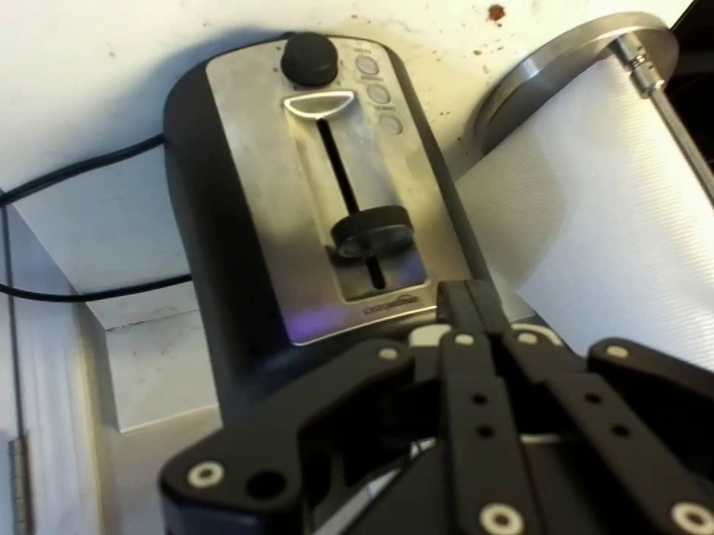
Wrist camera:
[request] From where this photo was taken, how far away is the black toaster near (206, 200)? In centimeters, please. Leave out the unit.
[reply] 27.0
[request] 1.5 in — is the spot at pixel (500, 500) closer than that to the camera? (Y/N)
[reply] N
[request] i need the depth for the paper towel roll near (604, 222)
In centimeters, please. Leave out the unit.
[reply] 37.6
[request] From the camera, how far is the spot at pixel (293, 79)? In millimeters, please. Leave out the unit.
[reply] 274
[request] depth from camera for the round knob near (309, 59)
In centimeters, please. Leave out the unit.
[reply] 27.0
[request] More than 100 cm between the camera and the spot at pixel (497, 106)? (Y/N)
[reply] N
